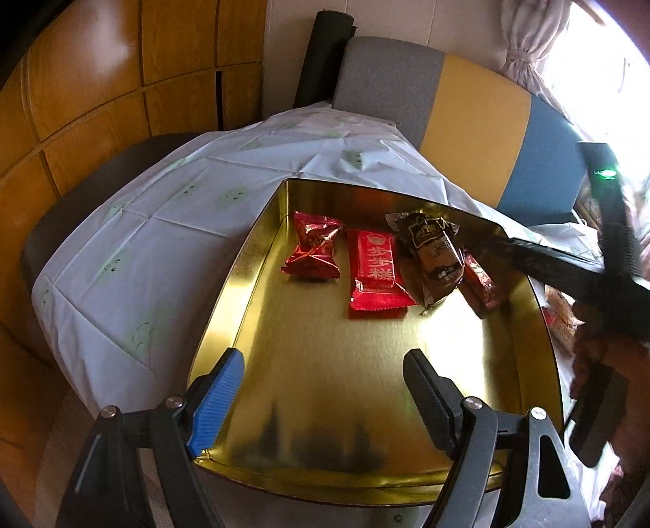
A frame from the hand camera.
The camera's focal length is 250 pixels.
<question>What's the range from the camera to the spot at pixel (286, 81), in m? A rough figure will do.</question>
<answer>0.98 m.</answer>
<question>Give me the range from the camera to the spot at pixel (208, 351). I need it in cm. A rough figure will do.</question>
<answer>14 cm.</answer>
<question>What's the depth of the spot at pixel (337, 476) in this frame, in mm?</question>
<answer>133 mm.</answer>
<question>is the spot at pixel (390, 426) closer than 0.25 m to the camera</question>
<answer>Yes.</answer>
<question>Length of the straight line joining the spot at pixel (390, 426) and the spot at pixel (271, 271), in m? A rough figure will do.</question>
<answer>0.17 m.</answer>
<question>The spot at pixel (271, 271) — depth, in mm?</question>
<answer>238 mm.</answer>
